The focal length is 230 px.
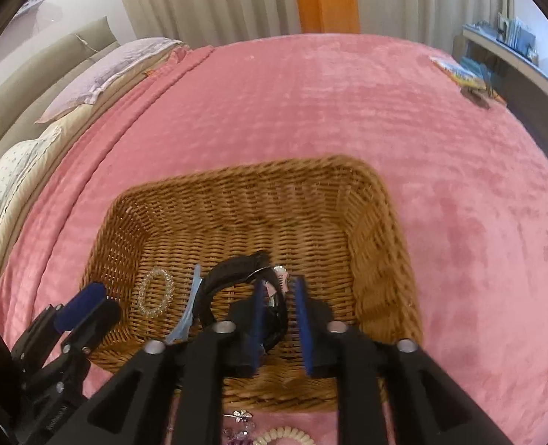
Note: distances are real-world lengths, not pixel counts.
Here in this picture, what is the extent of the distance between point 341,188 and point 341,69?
1.465ft

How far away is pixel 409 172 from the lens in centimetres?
24.1

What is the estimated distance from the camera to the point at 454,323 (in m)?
0.14

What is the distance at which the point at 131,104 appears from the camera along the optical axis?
1.959ft

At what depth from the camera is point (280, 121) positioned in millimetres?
341

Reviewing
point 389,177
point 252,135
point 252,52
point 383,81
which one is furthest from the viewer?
point 252,52

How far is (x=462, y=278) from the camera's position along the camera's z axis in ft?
0.53

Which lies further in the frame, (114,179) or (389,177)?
(114,179)

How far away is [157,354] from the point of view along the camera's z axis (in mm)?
64

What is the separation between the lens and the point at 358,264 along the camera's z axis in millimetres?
178

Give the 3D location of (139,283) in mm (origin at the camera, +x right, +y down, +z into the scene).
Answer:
(-149, 66, 214)

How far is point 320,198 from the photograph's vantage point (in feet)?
0.68

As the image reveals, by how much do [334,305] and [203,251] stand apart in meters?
0.14

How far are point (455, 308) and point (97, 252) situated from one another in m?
0.35

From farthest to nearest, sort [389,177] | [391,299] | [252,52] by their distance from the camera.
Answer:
[252,52]
[389,177]
[391,299]

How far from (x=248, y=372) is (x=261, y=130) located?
332mm

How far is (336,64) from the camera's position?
19.13 inches

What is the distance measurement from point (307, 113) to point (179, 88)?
48.7 centimetres

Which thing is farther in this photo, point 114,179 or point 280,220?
point 114,179

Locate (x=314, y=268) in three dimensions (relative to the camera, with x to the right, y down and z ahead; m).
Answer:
(0.034, 0.040, 0.192)

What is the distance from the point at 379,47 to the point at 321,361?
94.1 cm

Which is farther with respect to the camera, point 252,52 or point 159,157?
point 252,52

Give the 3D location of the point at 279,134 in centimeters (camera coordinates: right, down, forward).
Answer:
(0.8, -12.9, 32.0)
